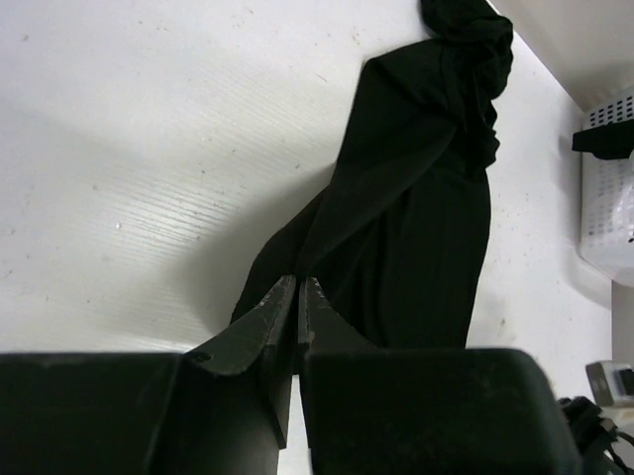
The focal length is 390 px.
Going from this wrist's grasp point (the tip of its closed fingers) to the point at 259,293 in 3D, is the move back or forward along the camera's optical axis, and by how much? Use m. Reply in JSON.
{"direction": "forward", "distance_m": 0.120}

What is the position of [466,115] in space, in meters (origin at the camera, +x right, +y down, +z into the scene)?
(0.177, -0.144, 0.433)

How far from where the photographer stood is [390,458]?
0.094ft

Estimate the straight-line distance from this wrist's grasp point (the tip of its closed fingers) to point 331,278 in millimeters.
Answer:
170

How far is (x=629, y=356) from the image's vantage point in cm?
69.8

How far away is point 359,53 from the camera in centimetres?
36.2

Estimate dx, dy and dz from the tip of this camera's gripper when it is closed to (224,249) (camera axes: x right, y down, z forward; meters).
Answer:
(-0.054, -0.012, 0.118)

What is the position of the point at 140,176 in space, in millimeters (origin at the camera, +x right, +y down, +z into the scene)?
(-105, -41, 239)

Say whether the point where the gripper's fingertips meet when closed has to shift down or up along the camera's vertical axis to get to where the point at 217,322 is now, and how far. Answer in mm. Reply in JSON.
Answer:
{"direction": "down", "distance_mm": 37}

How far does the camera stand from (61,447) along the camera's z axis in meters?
0.030

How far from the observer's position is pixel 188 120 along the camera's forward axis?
0.852ft

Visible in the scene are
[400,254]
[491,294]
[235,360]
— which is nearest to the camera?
[235,360]

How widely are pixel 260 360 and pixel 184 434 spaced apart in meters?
0.033

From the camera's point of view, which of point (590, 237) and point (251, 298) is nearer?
point (251, 298)

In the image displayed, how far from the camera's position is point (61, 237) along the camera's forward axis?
0.695ft

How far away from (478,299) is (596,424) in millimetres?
157

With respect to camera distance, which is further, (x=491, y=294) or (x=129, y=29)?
(x=491, y=294)

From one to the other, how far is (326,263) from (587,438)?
0.870ft

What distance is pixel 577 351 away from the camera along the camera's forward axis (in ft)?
1.954

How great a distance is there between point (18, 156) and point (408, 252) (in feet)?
1.009

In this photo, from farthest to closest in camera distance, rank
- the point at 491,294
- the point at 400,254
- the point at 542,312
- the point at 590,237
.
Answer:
the point at 590,237 → the point at 542,312 → the point at 491,294 → the point at 400,254

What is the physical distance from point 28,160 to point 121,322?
10.2 centimetres

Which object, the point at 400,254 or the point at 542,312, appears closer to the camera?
the point at 400,254

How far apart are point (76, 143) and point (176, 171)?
0.058 meters

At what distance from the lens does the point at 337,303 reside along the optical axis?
0.319m

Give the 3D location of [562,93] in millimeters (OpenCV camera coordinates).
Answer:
(429, -254, 649)

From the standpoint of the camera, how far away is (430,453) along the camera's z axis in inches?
1.13
